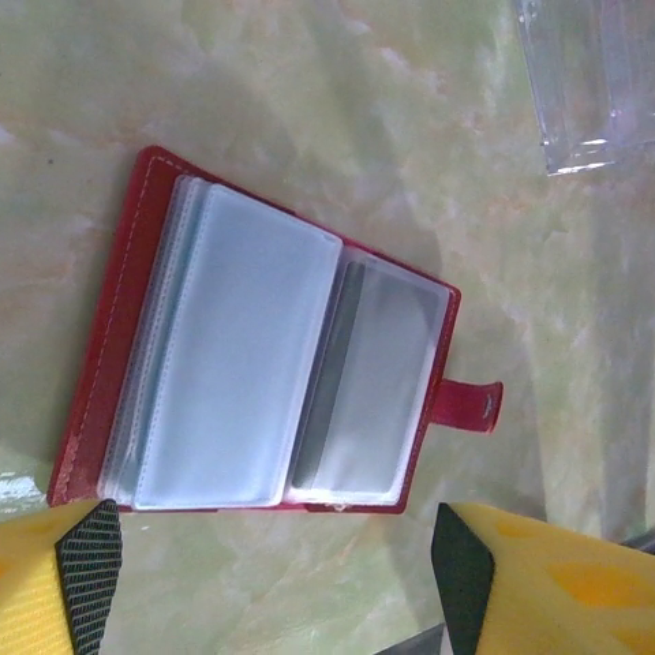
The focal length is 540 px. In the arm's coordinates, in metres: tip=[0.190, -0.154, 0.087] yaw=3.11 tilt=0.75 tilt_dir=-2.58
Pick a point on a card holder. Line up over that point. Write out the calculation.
Card holder: at (269, 369)
Going straight down, the gripper lands at: (131, 410)
Offset right in the image ≈ 0.046 m
Offset up in the image ≈ 0.006 m
Image right, in the arm's axes = (cos(yaw), sin(yaw)) = (cos(3.11), sin(3.11)) = (-1.000, 0.032)
Image up, in the arm's axes = (-sin(yaw), cos(yaw)) = (-0.032, -1.000)
Move = offset right · image right + offset up · image up = 0.046 · (-1.000, 0.032) + 0.006 · (-0.032, -1.000) = (-0.046, -0.005) m
Goal = tip + move = (0.190, -0.154) + (-0.046, -0.005) = (0.144, -0.159) m
Length of the move = √((-0.046)² + (-0.005)²) = 0.046 m
Lined up to begin with (within 0.02 m)? 0.046 ≥ 0.02, so no
